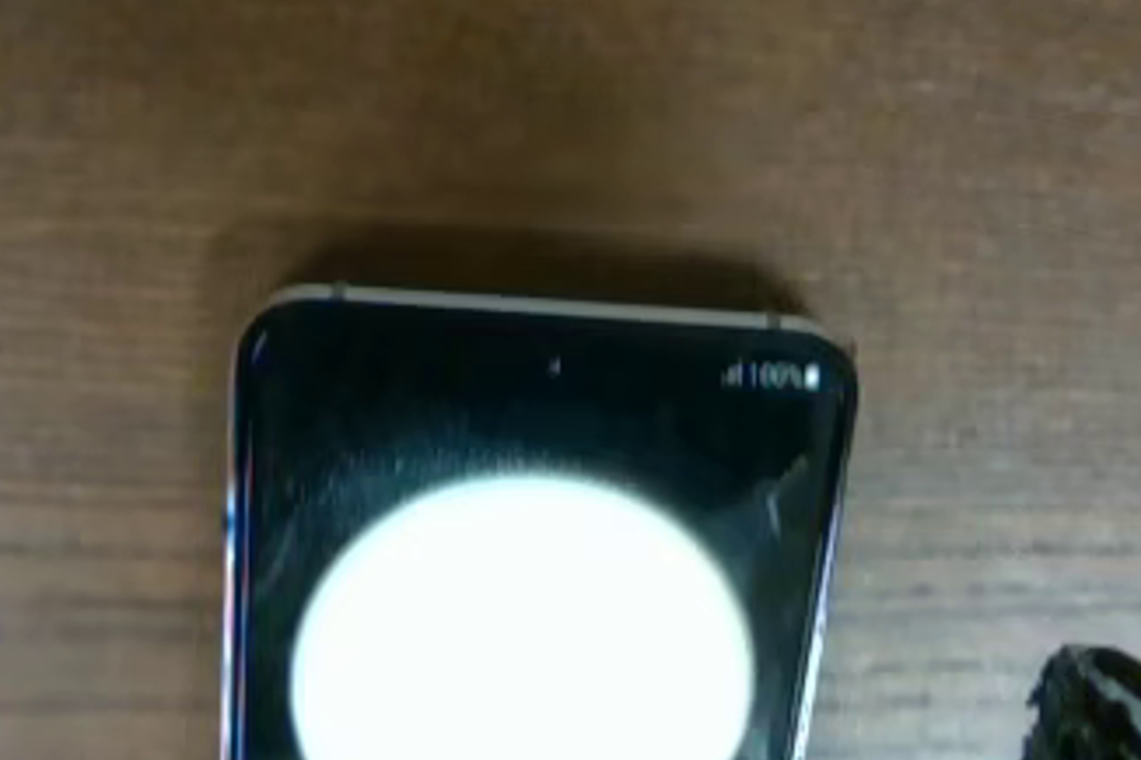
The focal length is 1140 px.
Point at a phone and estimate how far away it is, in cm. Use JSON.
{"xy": [533, 502], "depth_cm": 13.3}
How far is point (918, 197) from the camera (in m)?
0.138
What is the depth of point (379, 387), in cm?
12.9
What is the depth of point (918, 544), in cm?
14.6
